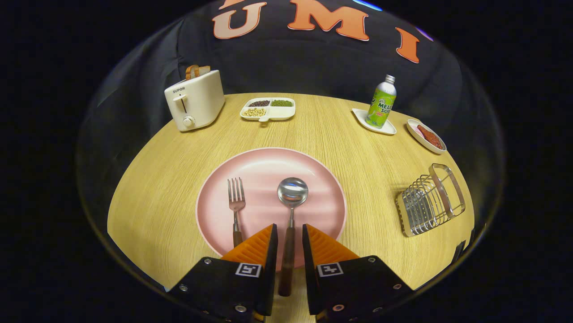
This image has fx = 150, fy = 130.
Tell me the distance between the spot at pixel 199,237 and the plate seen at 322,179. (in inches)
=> 8.2
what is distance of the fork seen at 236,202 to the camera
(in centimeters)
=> 19.2
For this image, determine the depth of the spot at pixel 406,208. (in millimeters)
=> 171
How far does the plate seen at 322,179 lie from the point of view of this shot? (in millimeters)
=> 222
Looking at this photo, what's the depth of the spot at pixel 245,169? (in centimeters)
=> 23.4
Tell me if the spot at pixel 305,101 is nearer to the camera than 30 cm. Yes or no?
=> No.
